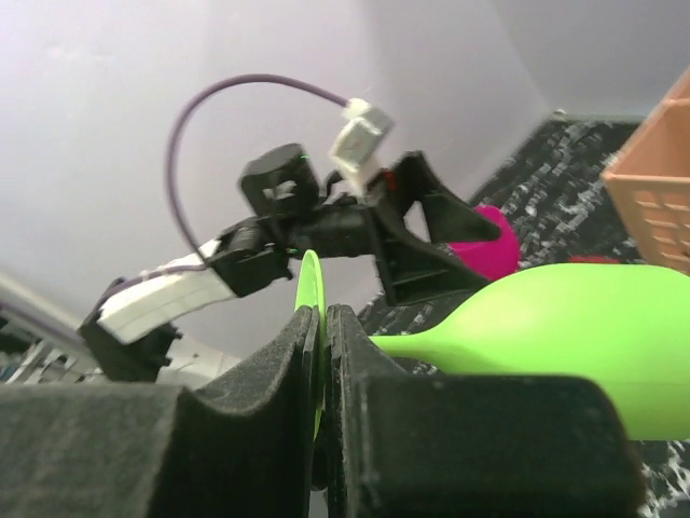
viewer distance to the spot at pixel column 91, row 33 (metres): 0.663
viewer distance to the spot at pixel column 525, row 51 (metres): 0.871
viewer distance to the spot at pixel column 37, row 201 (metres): 0.714
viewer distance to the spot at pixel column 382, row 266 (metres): 0.359
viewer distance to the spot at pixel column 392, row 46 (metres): 0.811
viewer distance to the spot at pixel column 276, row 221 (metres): 0.416
